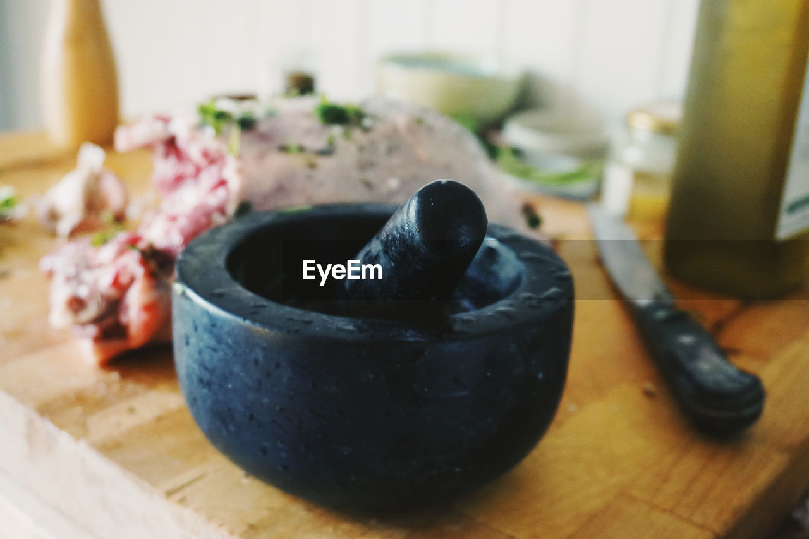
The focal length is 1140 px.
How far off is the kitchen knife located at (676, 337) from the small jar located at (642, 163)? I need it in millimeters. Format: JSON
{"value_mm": 200}
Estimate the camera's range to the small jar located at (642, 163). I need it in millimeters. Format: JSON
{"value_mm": 683}
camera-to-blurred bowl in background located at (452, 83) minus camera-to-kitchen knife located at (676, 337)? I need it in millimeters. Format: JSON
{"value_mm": 268}
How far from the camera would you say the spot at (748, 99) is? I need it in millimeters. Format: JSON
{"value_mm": 571}
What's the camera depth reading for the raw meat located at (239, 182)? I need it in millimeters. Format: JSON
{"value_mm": 551}
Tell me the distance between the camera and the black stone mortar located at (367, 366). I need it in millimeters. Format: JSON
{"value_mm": 383}
